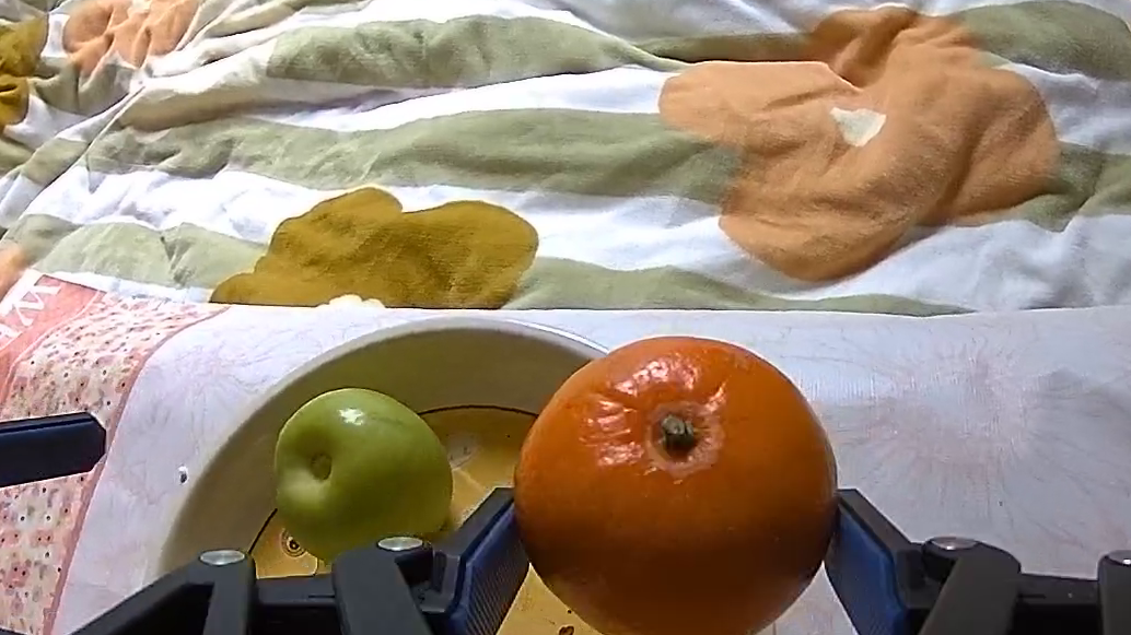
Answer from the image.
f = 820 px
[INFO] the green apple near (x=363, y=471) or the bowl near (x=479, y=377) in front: green apple
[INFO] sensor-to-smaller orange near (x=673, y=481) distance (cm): 11.3
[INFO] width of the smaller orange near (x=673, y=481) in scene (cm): 4.9
